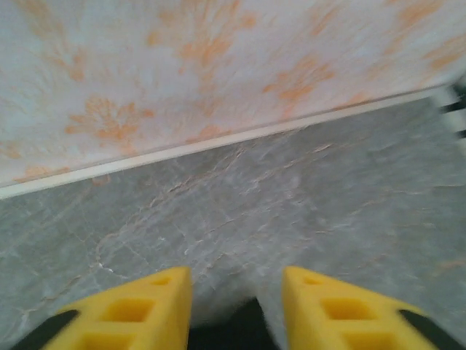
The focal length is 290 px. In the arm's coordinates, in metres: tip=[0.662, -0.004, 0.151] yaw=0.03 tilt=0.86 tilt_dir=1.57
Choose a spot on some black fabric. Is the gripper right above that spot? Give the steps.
Black fabric: at (245, 332)
Where the gripper would land: (231, 287)
Gap right in the picture ≈ 0.009 m
Gap up in the picture ≈ -0.027 m
Picture right, in the arm's axes = (cos(yaw), sin(yaw)) = (cos(0.03), sin(0.03)) = (1.000, 0.030)
Picture up, in the arm's axes = (-sin(yaw), cos(yaw)) = (-0.030, 1.000)
Move = gap right × picture right + gap up × picture up = 0.009 × (1.000, 0.030) + (-0.027) × (-0.030, 1.000) = (0.010, -0.027) m
Goal = tip + move = (0.662, -0.004) + (0.010, -0.027) = (0.672, -0.031) m
Distance to move = √(0.010² + (-0.027)²) = 0.029 m
Lined up (within 0.02 m)? 0.029 ≥ 0.02, so no
